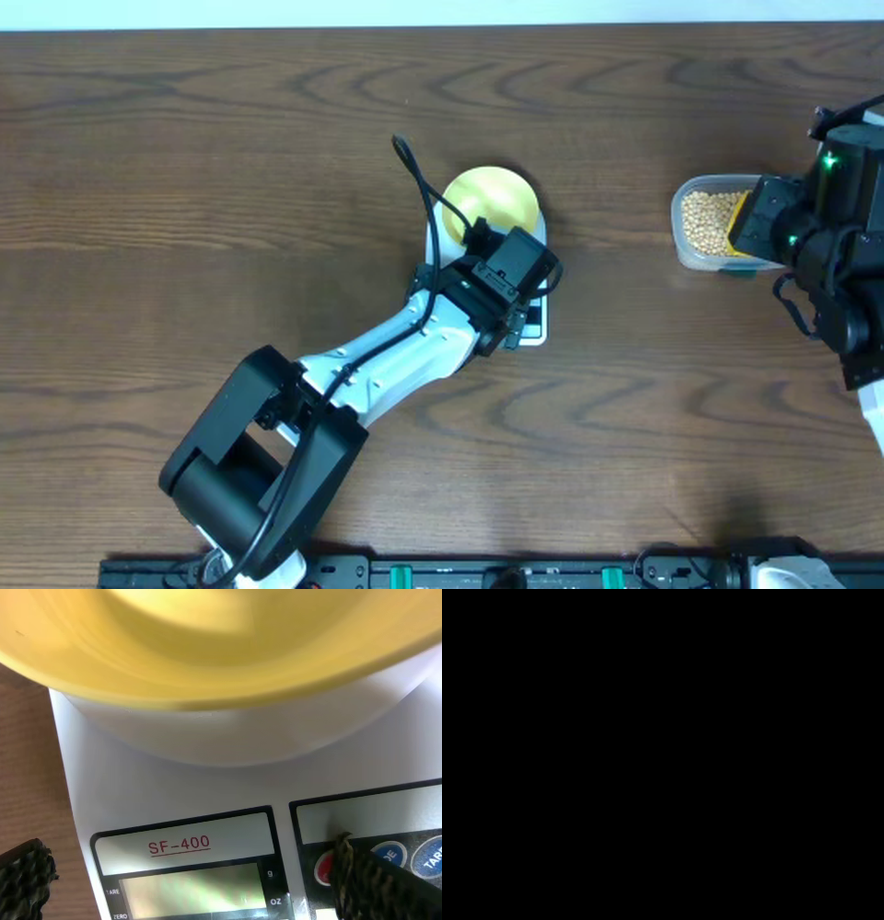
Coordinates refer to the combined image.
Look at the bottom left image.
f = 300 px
move to the buttons located at (x=434, y=855) in tool frame (mm) ... right: 76, up: 4, back: 2
